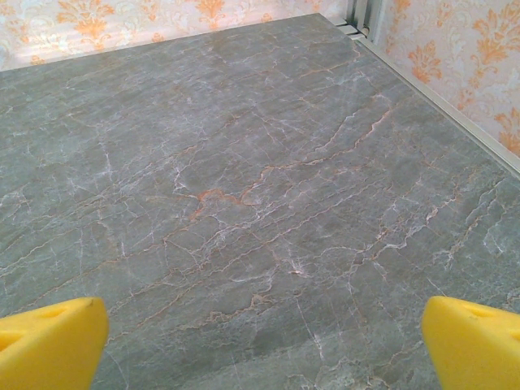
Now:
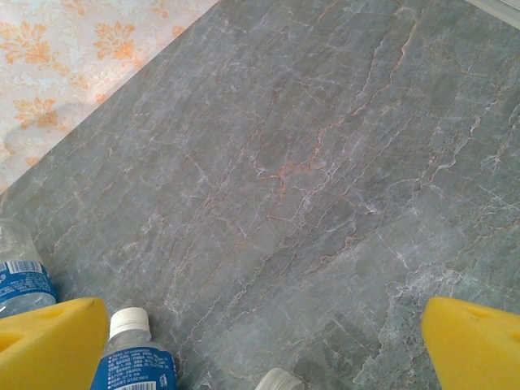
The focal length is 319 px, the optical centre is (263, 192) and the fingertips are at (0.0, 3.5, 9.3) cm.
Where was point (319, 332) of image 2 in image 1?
out of view
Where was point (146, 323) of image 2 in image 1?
out of view
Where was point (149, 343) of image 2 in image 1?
out of view
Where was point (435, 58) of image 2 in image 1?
[402, 143]
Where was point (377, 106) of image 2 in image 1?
[335, 164]
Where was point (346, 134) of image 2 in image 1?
[294, 180]
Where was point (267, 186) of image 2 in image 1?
[181, 205]
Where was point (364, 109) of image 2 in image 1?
[320, 163]
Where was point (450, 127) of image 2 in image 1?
[406, 208]
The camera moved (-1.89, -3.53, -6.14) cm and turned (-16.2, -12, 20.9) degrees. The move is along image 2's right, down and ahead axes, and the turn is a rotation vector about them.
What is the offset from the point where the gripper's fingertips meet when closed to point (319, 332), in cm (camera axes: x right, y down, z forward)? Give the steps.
Same point in image 1: out of view, so can't triangulate
Depth by eye: about 22.1 cm
Right of the camera = (x - centre x) * depth / focal length = (319 - 263) * 22.1 / 319 = 3.9 cm
Down from the camera = (y - centre y) * depth / focal length = (332 - 192) * 22.1 / 319 = 9.7 cm
Offset = (right, down, depth) - fingertips = (3.9, 9.7, 22.1) - (0.0, 3.5, 9.3) = (3.9, 6.2, 12.8) cm
Between the fingers? no
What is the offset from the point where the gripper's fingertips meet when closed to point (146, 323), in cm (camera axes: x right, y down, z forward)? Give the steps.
Same point in image 1: out of view, so can't triangulate
Depth by eye: about 25.9 cm
Right of the camera: about -9.6 cm
Down from the camera: about 10.8 cm
Offset = (right, down, depth) - fingertips = (-9.6, 10.8, 25.9) - (0.0, 3.5, 9.3) = (-9.6, 7.3, 16.6) cm
Between the fingers? no
